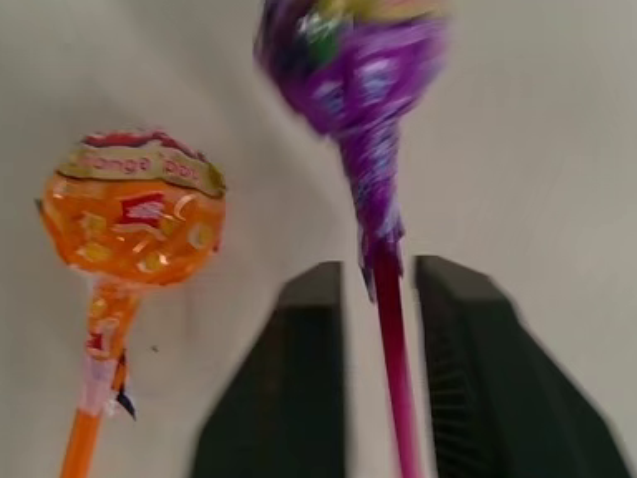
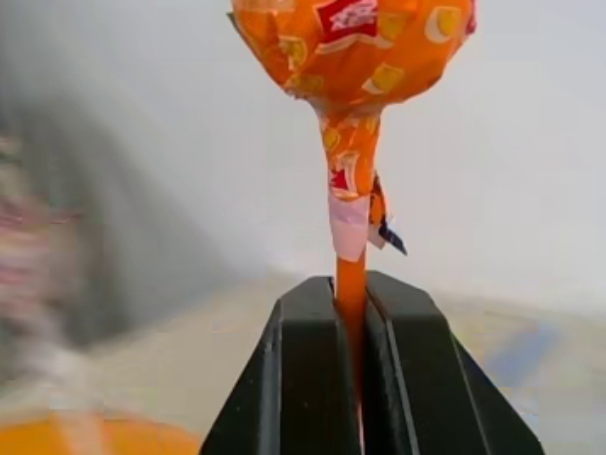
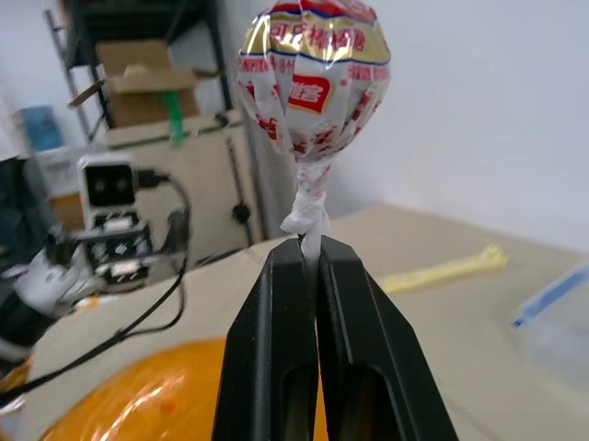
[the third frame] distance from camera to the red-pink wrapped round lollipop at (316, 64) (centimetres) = 7.7
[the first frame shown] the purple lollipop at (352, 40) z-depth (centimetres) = 9.2
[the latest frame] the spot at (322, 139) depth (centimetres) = 8.4
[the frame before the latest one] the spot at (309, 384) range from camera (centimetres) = 6.7
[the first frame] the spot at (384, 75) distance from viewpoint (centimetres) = 9.4
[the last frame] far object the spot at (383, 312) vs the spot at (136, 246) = spot at (136, 246)
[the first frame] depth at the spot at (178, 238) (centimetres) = 11.7
